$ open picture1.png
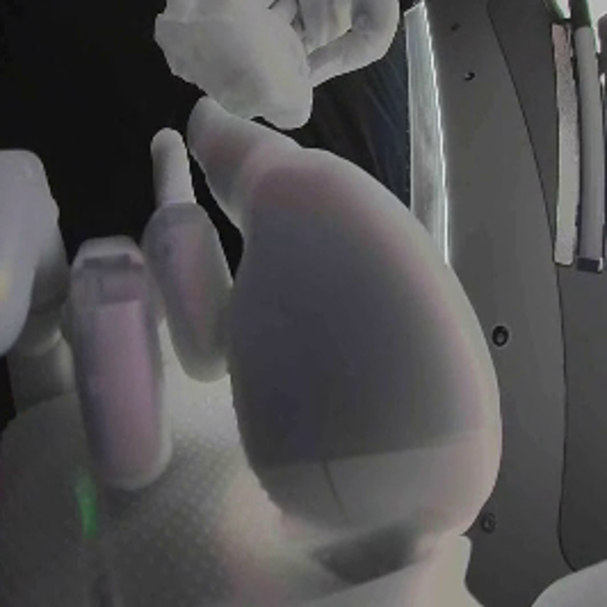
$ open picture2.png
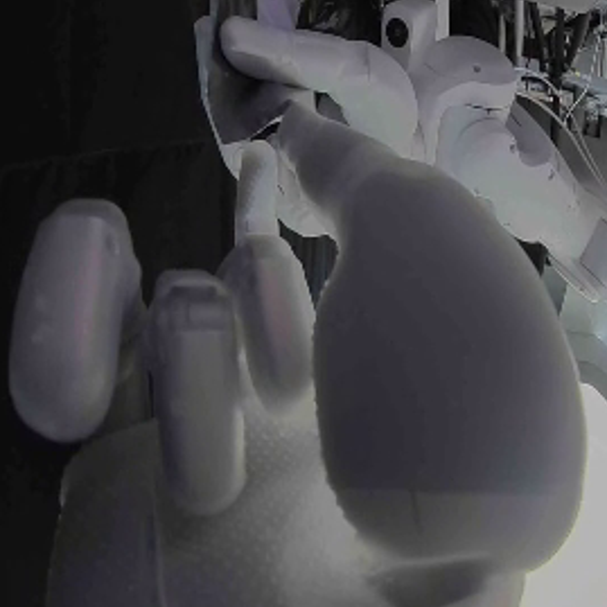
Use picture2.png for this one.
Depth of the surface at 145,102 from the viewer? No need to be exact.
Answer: 0.5 m
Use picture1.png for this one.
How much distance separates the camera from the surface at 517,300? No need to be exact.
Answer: 1.3 m
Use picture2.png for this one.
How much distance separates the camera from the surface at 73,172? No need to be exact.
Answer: 0.4 m
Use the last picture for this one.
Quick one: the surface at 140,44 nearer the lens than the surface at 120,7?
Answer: no
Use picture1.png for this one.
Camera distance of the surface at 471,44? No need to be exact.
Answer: 1.8 m
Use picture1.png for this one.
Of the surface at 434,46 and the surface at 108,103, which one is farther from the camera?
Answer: the surface at 434,46
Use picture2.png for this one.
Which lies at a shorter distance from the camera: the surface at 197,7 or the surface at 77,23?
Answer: the surface at 77,23
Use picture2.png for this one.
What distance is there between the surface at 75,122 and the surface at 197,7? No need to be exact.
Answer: 0.4 m
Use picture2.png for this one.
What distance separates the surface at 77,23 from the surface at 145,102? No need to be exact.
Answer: 0.2 m
